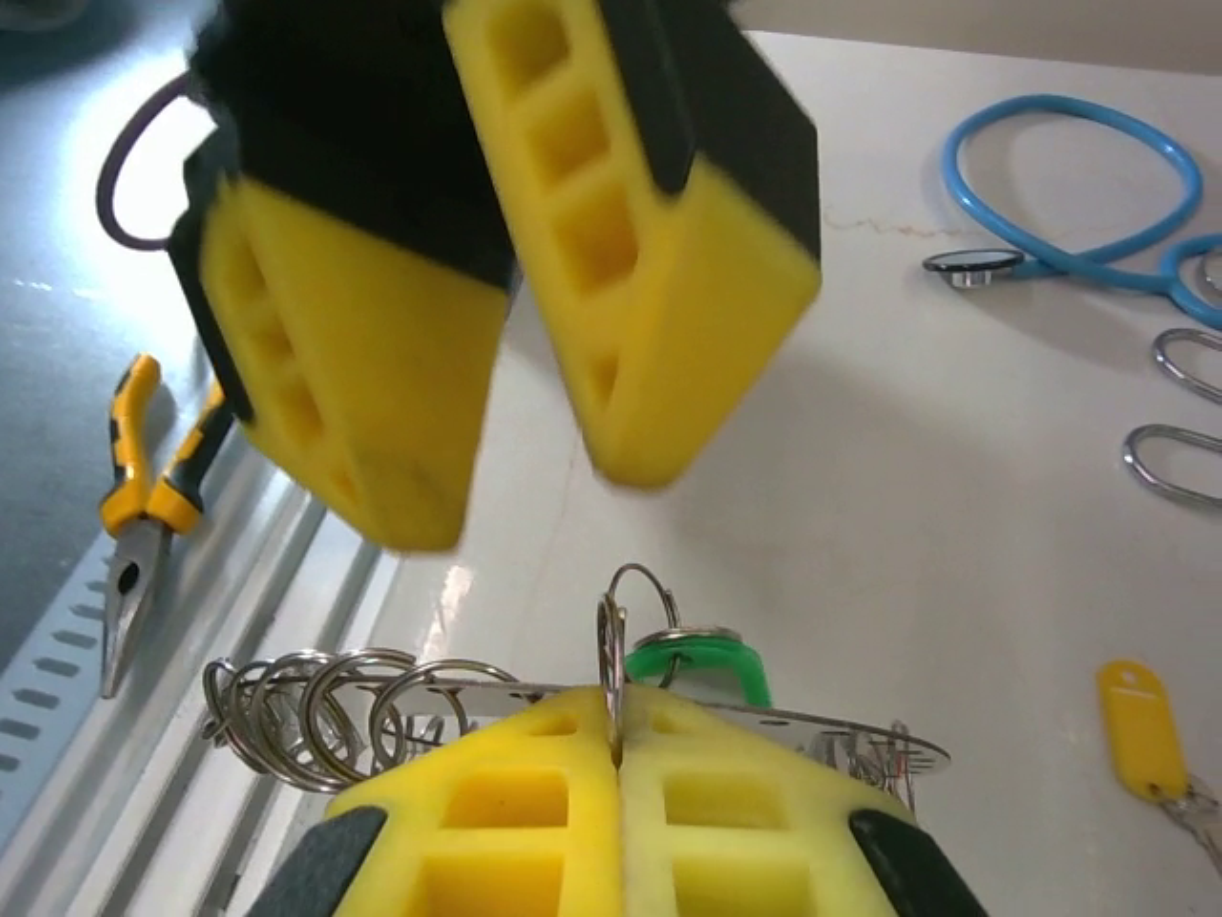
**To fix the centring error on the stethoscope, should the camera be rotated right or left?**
Right.

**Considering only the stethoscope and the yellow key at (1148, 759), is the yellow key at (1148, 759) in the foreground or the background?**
The foreground.

